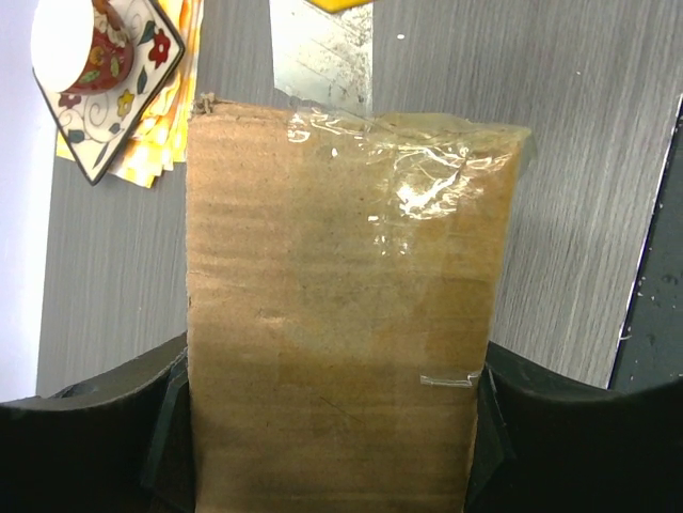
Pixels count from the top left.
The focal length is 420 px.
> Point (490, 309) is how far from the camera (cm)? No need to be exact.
8
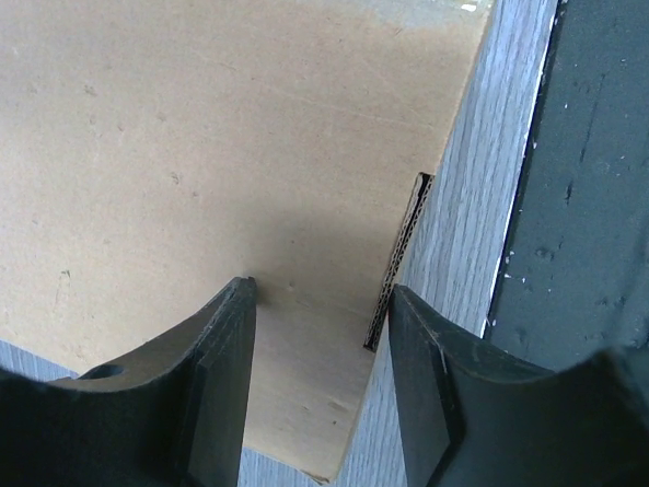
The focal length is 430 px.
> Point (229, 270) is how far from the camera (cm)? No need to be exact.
14
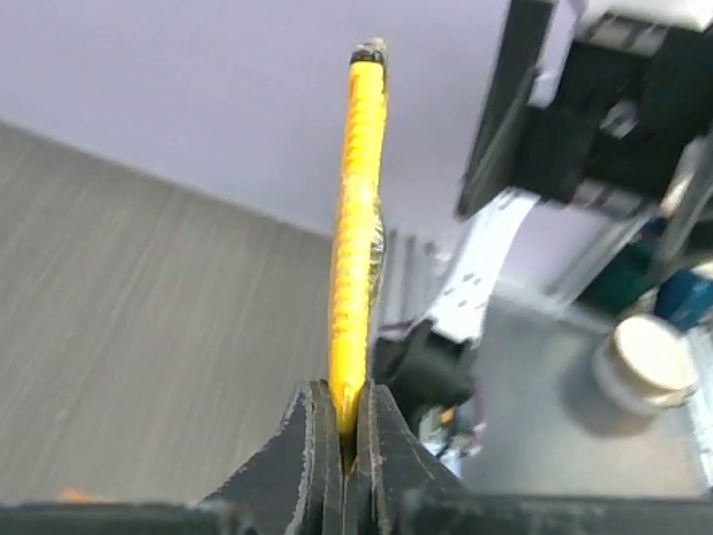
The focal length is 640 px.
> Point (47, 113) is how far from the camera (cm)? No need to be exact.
87
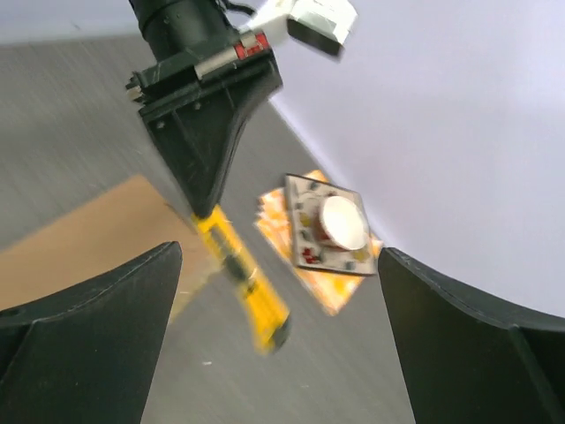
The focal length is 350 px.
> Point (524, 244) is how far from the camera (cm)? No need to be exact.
69
